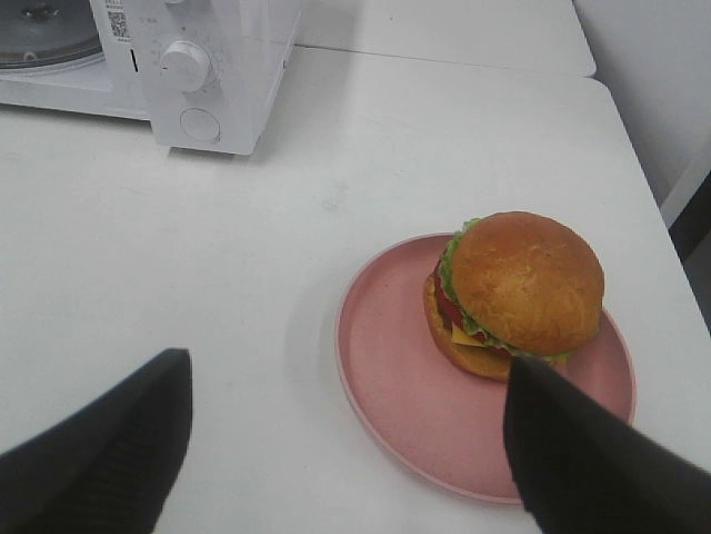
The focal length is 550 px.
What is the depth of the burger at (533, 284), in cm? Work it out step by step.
True size ≈ 11.4 cm
Edge pixels: (426, 320), (598, 263)
Size in the image = √((598 − 426)² + (320 − 263)²) = 181 px
Distance = focal length × true size ÷ size in the image = 550 × 11.4 ÷ 181 = 34.6 cm
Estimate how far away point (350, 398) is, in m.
0.347
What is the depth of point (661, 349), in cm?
41.0
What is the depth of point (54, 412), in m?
0.360
